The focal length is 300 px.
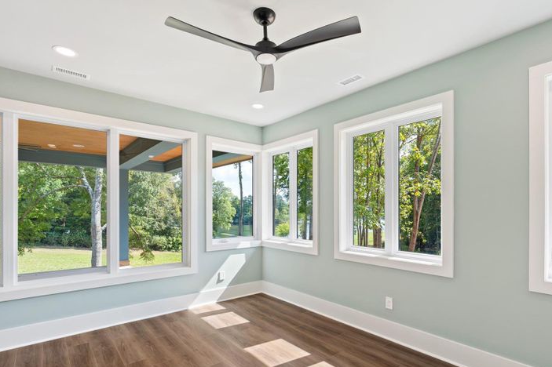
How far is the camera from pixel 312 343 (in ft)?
9.52

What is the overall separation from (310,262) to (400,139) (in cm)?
194

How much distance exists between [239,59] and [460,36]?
1850mm

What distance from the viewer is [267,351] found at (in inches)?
109

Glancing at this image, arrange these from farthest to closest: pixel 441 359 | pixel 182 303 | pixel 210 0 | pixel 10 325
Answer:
pixel 182 303, pixel 10 325, pixel 441 359, pixel 210 0

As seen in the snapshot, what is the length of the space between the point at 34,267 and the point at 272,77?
318 centimetres

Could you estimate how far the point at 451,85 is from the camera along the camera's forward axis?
2.64 meters

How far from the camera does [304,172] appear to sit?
442cm

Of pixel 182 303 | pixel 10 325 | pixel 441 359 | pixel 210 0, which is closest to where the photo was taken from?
pixel 210 0

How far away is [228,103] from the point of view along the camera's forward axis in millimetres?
3985

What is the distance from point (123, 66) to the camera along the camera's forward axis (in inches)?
118

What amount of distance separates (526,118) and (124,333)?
14.0 feet

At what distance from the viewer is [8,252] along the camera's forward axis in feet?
9.99

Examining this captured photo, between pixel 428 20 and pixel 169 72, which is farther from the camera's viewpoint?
pixel 169 72

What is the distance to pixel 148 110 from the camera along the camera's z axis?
13.0 feet

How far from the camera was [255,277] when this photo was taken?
15.6ft

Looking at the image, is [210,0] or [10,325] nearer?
[210,0]

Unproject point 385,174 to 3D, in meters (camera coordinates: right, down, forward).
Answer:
(1.22, -0.09, 3.22)

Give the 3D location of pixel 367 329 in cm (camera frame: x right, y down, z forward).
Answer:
(100, 161, 314)

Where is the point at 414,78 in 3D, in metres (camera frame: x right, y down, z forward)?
(1.38, -1.03, 2.92)

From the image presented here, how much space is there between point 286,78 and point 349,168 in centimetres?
132

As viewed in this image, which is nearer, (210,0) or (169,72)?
(210,0)

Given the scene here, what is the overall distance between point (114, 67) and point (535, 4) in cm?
348
